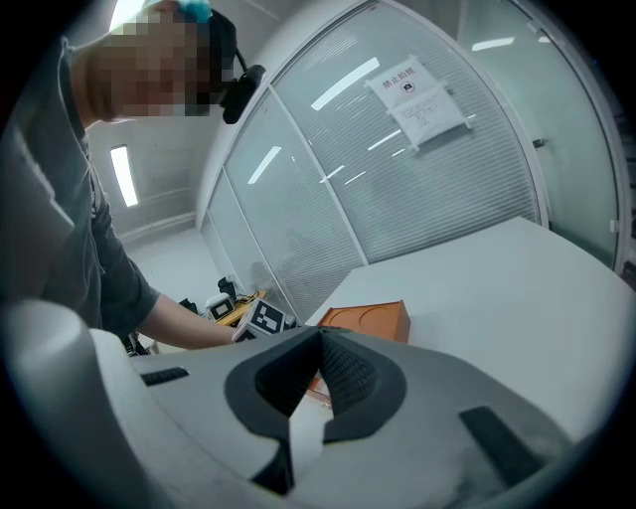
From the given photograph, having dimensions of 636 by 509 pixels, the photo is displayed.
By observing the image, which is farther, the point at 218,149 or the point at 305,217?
the point at 218,149

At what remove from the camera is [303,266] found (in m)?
1.310

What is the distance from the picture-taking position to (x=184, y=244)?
2.743 m

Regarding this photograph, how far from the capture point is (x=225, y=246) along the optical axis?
7.351 ft

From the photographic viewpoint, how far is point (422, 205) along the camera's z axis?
0.659m

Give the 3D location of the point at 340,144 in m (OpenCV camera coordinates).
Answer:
(0.131, -0.635, 0.766)

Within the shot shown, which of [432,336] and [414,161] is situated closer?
[432,336]

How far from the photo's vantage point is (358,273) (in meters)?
0.875

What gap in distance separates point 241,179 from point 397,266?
63.33 inches

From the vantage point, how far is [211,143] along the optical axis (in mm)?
1508

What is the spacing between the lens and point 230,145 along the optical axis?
1.270 metres

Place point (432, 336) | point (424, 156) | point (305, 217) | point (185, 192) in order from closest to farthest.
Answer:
point (432, 336), point (424, 156), point (305, 217), point (185, 192)

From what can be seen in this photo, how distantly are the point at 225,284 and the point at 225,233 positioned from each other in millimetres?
1179

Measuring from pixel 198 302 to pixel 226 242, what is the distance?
175.7 centimetres

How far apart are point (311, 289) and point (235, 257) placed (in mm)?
1480

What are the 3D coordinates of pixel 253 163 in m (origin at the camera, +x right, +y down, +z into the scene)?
(-0.593, -0.820, 1.200)

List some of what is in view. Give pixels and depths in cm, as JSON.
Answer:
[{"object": "box", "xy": [374, 319], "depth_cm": 34.2}]

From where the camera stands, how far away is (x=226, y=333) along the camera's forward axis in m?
0.244
